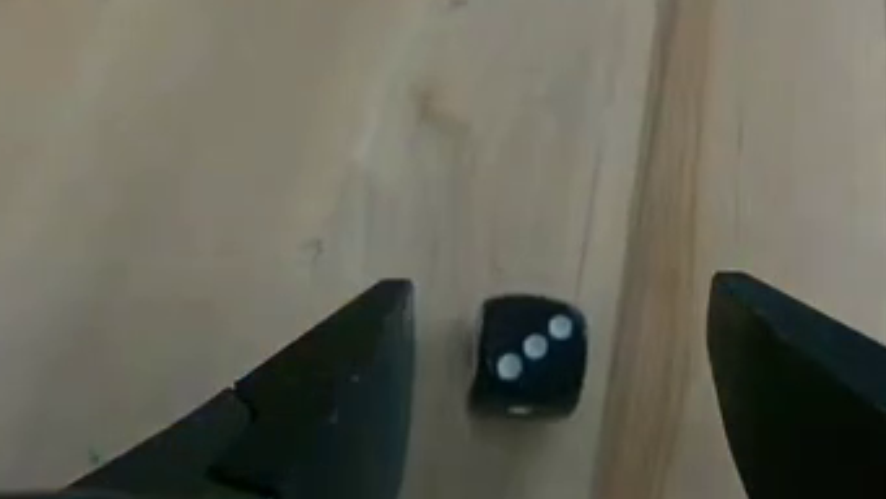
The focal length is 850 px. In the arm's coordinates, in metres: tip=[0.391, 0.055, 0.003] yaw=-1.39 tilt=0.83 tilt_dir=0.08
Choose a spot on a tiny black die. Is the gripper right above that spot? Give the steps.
Tiny black die: at (533, 354)
Going straight down, the gripper lands at: (580, 324)
Gap right in the picture ≈ -0.007 m
Gap up in the picture ≈ -0.004 m
Picture right, in the arm's axes = (cos(yaw), sin(yaw)) = (cos(-1.39), sin(-1.39)) = (0.180, -0.984)
Picture up, in the arm's axes = (-sin(yaw), cos(yaw)) = (0.984, 0.180)
Move = gap right × picture right + gap up × picture up = -0.007 × (0.180, -0.984) + (-0.004) × (0.984, 0.180) = (-0.005, 0.006) m
Target = tip + move = (0.391, 0.055) + (-0.005, 0.006) = (0.386, 0.061) m
Length of the move = √((-0.005)² + 0.006²) = 0.008 m
Lined up (within 0.02 m)? 0.008 < 0.02, so yes
